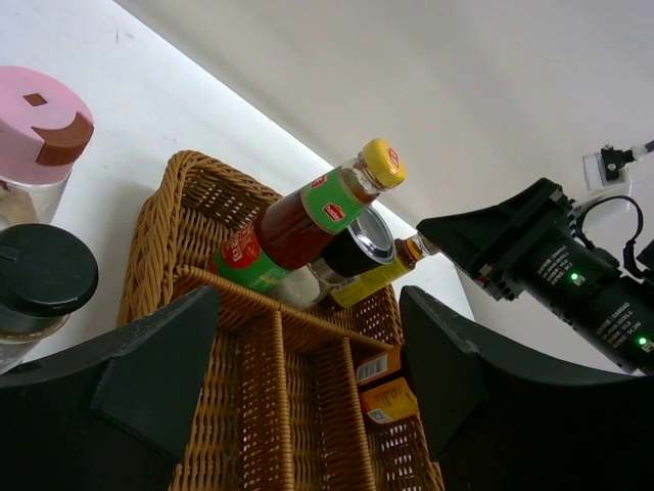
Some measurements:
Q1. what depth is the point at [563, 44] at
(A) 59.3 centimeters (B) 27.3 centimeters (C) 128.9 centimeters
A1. A

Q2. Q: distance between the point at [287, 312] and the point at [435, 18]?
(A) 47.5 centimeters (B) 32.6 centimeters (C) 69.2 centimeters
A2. A

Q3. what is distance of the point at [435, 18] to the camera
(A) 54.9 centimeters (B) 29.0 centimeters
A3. A

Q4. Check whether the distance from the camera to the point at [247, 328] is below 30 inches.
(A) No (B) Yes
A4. B

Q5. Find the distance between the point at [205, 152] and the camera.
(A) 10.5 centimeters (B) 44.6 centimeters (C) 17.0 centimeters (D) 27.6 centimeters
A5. B

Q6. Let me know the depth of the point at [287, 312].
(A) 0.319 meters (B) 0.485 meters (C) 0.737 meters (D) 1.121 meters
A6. A

